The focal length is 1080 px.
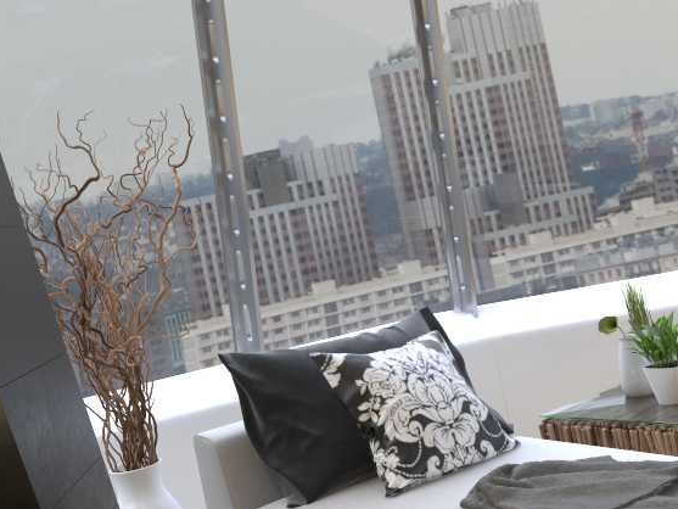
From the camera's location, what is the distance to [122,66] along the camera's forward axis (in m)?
5.19

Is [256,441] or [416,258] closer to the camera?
[256,441]

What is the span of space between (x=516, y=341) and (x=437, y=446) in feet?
6.56

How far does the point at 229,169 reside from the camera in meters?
5.47

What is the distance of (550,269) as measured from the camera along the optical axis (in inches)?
242

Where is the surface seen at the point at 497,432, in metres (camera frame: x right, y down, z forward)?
(0.57, 0.65, 4.01)

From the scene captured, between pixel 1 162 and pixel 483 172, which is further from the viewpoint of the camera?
pixel 483 172

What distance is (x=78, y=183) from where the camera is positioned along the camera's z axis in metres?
5.26

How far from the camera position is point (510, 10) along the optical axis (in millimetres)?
5654

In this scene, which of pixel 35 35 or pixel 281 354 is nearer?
pixel 281 354

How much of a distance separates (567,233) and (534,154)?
0.49 meters

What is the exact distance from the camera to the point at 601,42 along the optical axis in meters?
5.65

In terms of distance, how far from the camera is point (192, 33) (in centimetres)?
528

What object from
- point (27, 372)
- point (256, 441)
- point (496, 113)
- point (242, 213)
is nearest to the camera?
point (27, 372)

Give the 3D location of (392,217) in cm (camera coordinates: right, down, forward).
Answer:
(29, -21, 597)

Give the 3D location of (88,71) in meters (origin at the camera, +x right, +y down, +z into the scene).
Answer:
(-1.21, -0.89, 5.14)

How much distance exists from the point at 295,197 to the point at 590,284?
1.75 metres

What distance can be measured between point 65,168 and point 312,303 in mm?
1547

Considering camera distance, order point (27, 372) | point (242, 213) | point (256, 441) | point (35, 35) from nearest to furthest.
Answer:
point (27, 372), point (256, 441), point (35, 35), point (242, 213)

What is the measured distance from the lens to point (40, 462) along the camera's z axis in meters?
3.12

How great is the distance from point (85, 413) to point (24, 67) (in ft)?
6.64

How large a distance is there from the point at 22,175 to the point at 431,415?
2.44m

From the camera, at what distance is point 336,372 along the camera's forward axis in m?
3.96
